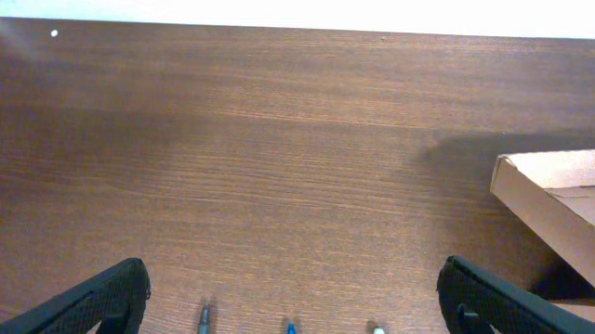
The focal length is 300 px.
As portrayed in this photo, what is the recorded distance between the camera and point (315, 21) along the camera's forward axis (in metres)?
0.41

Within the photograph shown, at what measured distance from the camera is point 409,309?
10.99 inches

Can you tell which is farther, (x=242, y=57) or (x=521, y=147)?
(x=242, y=57)

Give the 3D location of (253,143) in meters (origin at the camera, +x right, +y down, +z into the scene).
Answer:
(-0.053, -0.029, 0.351)

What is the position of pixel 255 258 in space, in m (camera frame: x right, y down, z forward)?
(-0.044, 0.090, 0.301)

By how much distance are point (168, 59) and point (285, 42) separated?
160 millimetres

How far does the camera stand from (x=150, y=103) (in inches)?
14.88

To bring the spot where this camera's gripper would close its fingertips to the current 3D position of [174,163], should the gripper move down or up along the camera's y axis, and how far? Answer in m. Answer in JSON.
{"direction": "up", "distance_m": 0.039}

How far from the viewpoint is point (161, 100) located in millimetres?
379

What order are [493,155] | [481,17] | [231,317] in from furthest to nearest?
1. [481,17]
2. [493,155]
3. [231,317]

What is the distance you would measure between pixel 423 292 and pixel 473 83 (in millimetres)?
262

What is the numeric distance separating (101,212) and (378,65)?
0.37m

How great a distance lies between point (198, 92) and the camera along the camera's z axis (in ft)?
1.25

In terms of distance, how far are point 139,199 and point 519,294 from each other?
34.5cm

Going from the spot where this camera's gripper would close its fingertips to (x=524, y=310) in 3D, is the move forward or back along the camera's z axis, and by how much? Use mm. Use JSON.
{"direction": "back", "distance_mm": 34}

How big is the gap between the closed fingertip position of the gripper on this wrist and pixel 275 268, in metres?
0.21

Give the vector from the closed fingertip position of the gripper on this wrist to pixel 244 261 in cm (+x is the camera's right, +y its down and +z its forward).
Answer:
(-5.4, 5.9, 20.6)

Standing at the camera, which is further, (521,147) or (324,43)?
(324,43)

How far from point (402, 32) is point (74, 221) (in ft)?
1.51

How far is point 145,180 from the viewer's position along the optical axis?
33.8cm

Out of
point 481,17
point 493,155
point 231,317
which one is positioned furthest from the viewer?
point 481,17

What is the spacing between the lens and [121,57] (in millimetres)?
409

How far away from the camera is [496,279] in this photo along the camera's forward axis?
7.4 centimetres

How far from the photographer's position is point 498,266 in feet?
0.95

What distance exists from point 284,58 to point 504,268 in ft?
1.13

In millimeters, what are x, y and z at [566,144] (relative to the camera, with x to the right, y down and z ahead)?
(303, -27, 338)

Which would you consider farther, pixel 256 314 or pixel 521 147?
pixel 521 147
